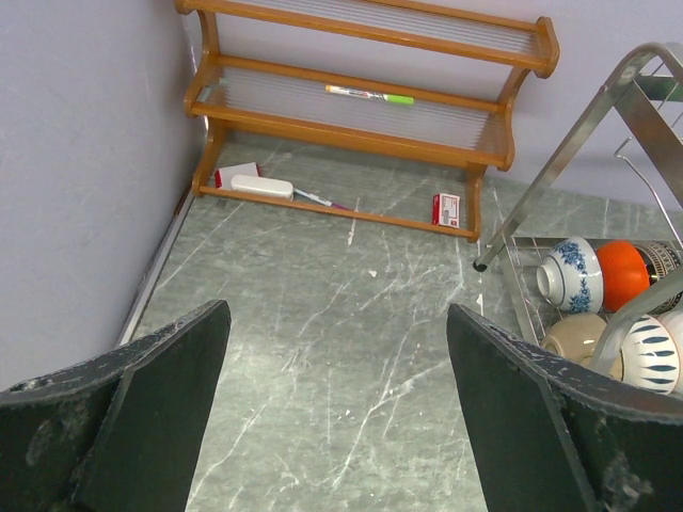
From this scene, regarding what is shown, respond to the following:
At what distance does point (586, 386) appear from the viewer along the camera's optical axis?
0.077 meters

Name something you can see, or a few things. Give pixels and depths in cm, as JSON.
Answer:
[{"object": "floor", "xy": [336, 316], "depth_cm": 63.2}]

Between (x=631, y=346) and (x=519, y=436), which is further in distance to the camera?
(x=631, y=346)

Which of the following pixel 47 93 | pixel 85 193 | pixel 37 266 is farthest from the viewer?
pixel 85 193

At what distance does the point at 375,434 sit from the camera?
1.799 feet

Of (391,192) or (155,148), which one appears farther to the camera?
(391,192)

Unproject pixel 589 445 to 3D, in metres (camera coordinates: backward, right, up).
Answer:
(-0.064, 0.039, -0.029)

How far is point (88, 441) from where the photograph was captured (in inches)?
2.78

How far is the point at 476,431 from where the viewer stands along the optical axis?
119 mm

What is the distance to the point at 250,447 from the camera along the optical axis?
1.719 ft

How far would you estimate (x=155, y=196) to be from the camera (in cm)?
63.7

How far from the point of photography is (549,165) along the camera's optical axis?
0.501 metres

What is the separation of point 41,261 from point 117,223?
0.460ft

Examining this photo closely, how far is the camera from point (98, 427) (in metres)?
0.074

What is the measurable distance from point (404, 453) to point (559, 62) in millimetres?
610

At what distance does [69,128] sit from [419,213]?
538mm

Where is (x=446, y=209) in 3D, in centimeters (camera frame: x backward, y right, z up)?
(-73.9, 18.8, 8.8)

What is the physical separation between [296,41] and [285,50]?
0.026 m
